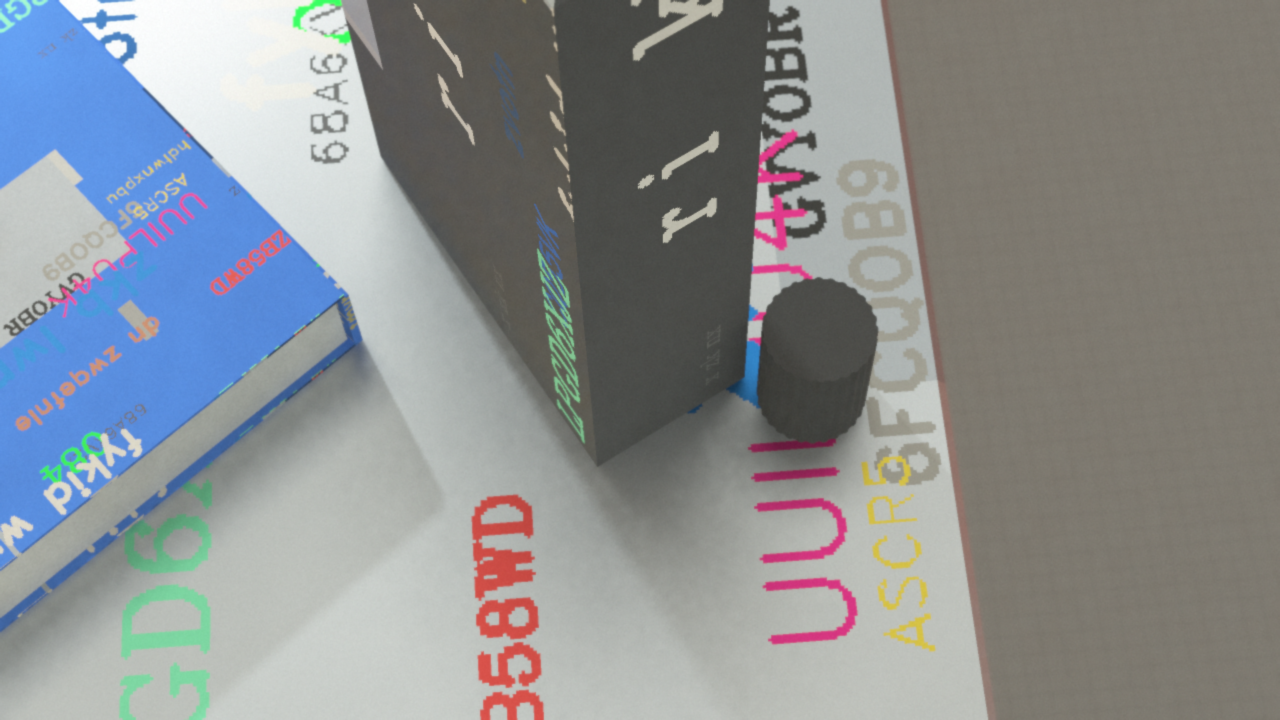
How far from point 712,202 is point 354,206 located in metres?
0.124

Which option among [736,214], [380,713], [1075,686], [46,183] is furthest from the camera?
[1075,686]

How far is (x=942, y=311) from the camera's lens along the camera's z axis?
130.8cm

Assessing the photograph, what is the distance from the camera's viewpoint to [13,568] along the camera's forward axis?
407 millimetres

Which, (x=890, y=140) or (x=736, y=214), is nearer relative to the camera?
(x=736, y=214)

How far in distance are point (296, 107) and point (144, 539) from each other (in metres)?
0.106

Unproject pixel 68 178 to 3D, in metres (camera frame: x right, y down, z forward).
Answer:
(-0.119, -0.038, 0.435)

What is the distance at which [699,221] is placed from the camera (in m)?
0.362

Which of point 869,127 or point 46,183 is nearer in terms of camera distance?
point 46,183

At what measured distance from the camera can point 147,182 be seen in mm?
434

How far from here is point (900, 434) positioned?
1.415 feet

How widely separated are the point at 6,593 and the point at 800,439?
6.39 inches

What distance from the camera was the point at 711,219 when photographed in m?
0.364

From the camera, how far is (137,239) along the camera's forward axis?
1.405ft

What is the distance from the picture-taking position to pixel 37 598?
0.418m

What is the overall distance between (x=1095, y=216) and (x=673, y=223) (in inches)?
40.24

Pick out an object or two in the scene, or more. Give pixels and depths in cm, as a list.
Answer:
- cap (816,359): 40.5 cm

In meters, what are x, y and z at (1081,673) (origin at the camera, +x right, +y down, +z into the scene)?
(0.256, 0.182, 1.207)
